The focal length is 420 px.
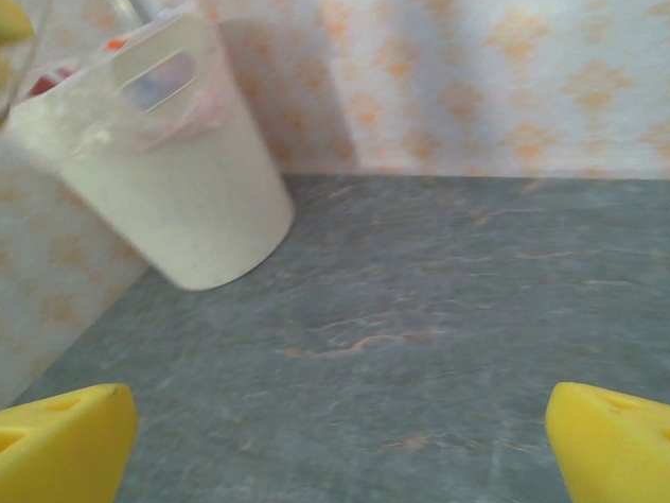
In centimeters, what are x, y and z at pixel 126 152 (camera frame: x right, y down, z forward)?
(-21.7, -10.3, 43.0)

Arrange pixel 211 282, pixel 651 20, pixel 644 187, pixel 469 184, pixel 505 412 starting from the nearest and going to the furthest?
pixel 505 412 < pixel 651 20 < pixel 644 187 < pixel 469 184 < pixel 211 282

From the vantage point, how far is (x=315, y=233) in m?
0.583

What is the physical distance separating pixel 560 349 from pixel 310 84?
47.9cm

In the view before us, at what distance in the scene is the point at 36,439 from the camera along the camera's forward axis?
0.067m

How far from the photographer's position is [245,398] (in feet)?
1.384

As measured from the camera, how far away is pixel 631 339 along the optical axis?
317mm

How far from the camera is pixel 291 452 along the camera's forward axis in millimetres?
360

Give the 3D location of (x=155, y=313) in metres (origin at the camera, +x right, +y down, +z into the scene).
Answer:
(-0.256, 0.088, 0.593)

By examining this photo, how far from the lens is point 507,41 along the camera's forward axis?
42.3cm

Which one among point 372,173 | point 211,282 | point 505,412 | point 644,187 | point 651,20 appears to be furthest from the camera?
point 372,173

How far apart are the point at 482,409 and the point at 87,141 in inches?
17.46

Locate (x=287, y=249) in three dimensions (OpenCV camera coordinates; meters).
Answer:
(-0.066, -0.002, 0.580)

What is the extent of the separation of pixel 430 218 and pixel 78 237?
55.1 cm

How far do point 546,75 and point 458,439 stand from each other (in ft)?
1.207

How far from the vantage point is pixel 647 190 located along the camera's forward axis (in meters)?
0.414

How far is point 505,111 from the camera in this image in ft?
1.565

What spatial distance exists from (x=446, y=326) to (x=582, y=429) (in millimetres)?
316

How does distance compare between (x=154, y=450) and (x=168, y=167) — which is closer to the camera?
(x=154, y=450)

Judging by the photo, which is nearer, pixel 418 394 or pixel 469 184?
pixel 418 394

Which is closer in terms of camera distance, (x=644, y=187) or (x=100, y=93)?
(x=100, y=93)

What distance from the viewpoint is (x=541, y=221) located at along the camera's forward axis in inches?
17.27

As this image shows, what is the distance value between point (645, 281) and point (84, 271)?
2.458 ft
